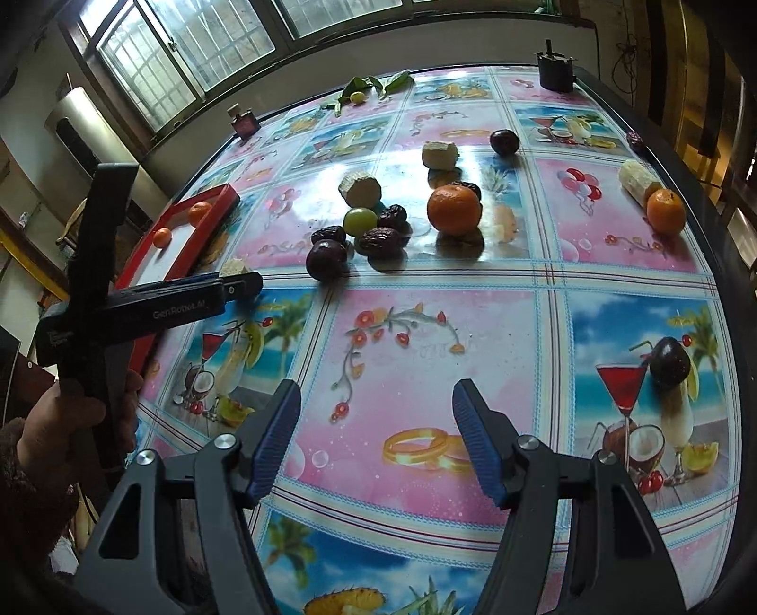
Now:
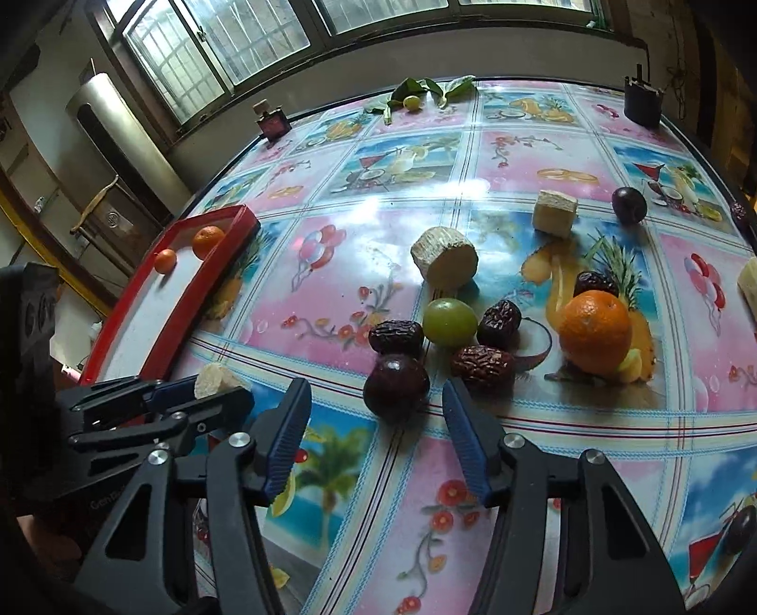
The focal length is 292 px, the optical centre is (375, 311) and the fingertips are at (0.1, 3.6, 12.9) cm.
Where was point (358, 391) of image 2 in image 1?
[307, 273]
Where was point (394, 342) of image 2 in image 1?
[325, 235]
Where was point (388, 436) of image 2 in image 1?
[323, 293]
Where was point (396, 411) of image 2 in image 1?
[326, 274]
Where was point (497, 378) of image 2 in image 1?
[386, 241]
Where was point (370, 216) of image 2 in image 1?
[318, 179]
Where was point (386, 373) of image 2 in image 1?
[317, 249]
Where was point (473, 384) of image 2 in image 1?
[371, 250]
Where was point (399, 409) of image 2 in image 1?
[328, 272]
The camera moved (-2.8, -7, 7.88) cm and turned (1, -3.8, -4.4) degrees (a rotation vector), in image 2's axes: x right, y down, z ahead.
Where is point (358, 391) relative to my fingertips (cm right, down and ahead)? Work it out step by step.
Match in image 1: (307, 273)
Lens distortion: small
With the camera's turn undone = (307, 273) rotated by (-1, 3.8, 4.4) degrees = (330, 274)
Shift in y = 274 - 391 = -117 px
Pixels from centre = 274 - 311 = -37 px
Depth = (focal length × move down - pixels from centre × move ahead) / shift = (292 × (-7) - (-37) × 7.88) / (-117) = (-2044 - (-291.56)) / (-117) = -1752.44 / (-117) = 15.0 cm
Right of the camera = (x - centre x) × depth / focal length = (358 - 375) × 15.0 / 292 = -0.9 cm
Down from the camera = (y - centre y) × depth / focal length = (391 - 311) × 15.0 / 292 = 4.1 cm
From the fingertips = (right, down, depth) - fingertips = (-0.9, 4.1, 15.0) - (0.1, 3.6, 12.9) = (-1.0, 0.5, 2.1) cm
Between the fingers? no
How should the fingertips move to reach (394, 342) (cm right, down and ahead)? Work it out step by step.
Match in image 1: (325, 235)
Lens distortion: small
With the camera's turn undone = (325, 235) rotated by (-1, 3.8, 4.4) degrees = (351, 238)
Shift in y = 238 - 342 = -104 px
Pixels from centre = 238 - 311 = -73 px
Depth = (focal length × move down - pixels from centre × move ahead) / shift = (292 × (-7) - (-73) × 7.88) / (-104) = (-2044 - (-575.24)) / (-104) = -1468.76 / (-104) = 14.1 cm
Right of the camera = (x - centre x) × depth / focal length = (394 - 375) × 14.1 / 292 = 0.9 cm
Down from the camera = (y - centre y) × depth / focal length = (342 - 311) × 14.1 / 292 = 1.5 cm
From the fingertips = (right, down, depth) - fingertips = (0.9, 1.5, 14.1) - (0.1, 3.6, 12.9) = (0.8, -2.1, 1.2) cm
Between the fingers? no
